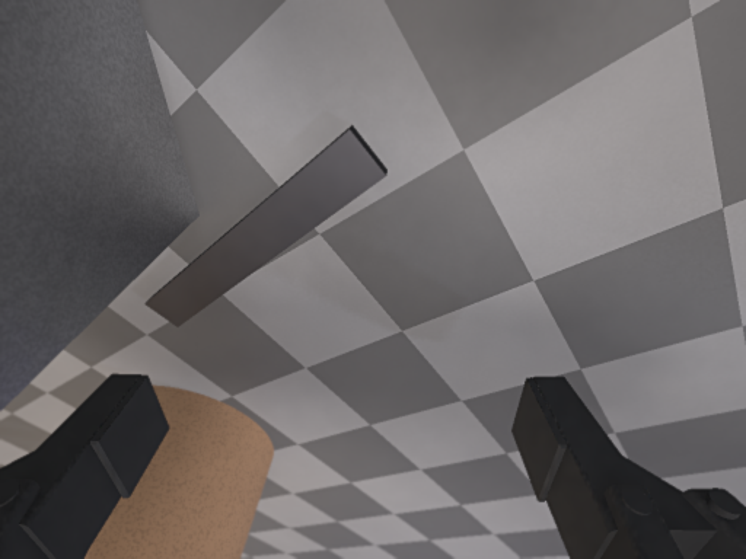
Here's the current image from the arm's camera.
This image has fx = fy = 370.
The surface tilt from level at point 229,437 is 89 deg.
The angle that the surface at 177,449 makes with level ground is 89 deg.
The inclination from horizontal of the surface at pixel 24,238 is 90 deg.
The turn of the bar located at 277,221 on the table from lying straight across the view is 39 deg.
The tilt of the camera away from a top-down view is 39 deg.
